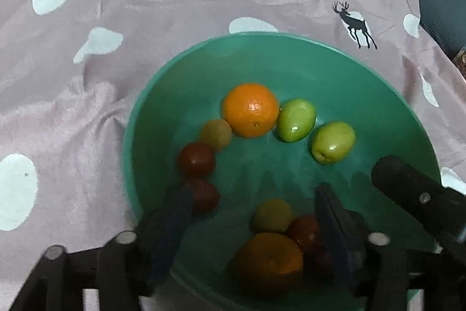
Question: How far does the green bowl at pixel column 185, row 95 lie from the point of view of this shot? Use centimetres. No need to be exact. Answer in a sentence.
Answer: Along the camera's viewing axis, the green bowl at pixel column 185, row 95 is 19 centimetres out.

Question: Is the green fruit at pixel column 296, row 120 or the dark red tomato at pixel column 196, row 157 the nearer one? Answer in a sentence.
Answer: Checking the green fruit at pixel column 296, row 120 against the dark red tomato at pixel column 196, row 157, the one with less depth is the dark red tomato.

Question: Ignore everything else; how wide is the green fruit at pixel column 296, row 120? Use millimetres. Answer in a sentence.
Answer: Edge to edge, the green fruit at pixel column 296, row 120 spans 33 millimetres.

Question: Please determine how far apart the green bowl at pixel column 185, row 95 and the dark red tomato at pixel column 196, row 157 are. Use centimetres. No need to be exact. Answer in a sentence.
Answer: As the crow flies, the green bowl at pixel column 185, row 95 to the dark red tomato at pixel column 196, row 157 is 5 centimetres.

